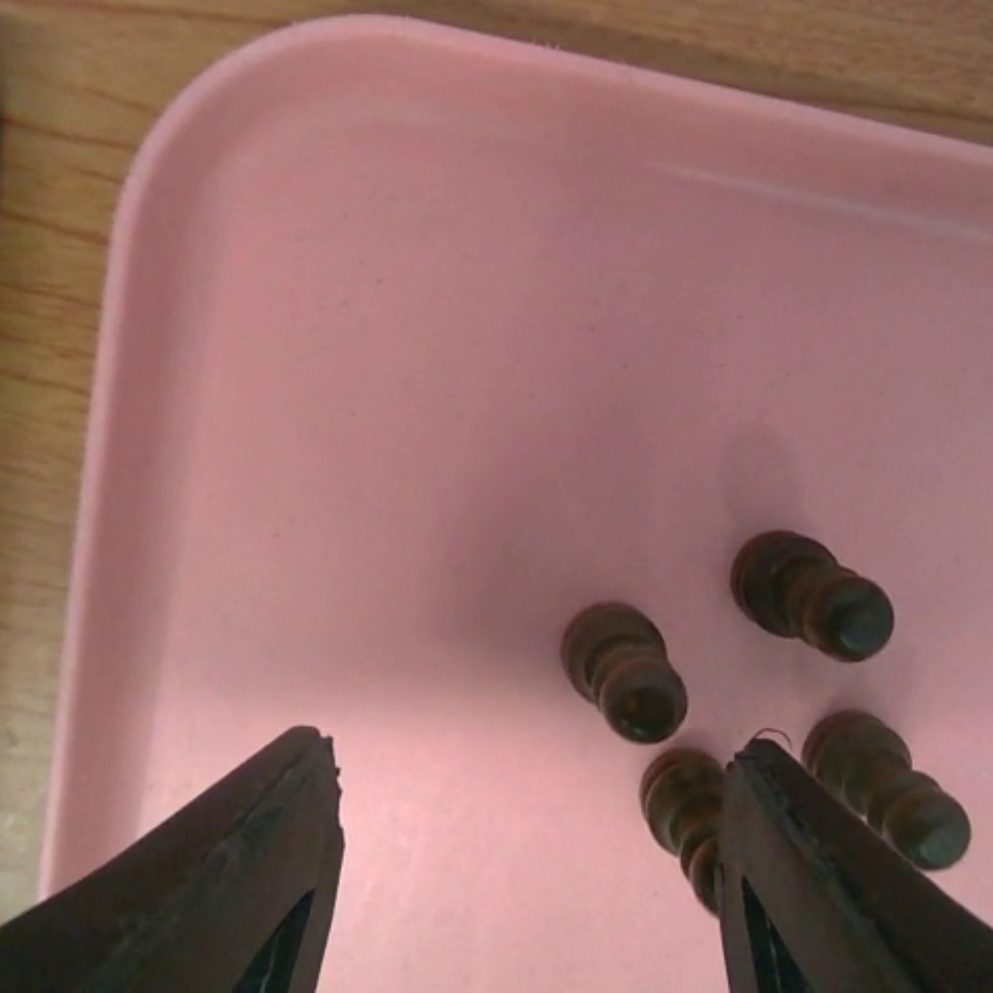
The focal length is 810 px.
Operator: What is the up/down distance the TCP must travel in the tool frame to align with the tray located at (491, 329), in m?
Robot: The up/down move of the end effector in its own frame that lines it up with the tray located at (491, 329) is 0.042 m up.
Operator: Relative to where the hand is now, is the dark pawn located at (793, 588) left or right?
Robot: The dark pawn located at (793, 588) lies to the gripper's right.
Operator: What's the along-axis gap between the gripper tips and the tray located at (491, 329), in m?
Robot: Ignoring sideways offset, the tray located at (491, 329) is ahead of the fingertips along the approach axis by 0.047 m.
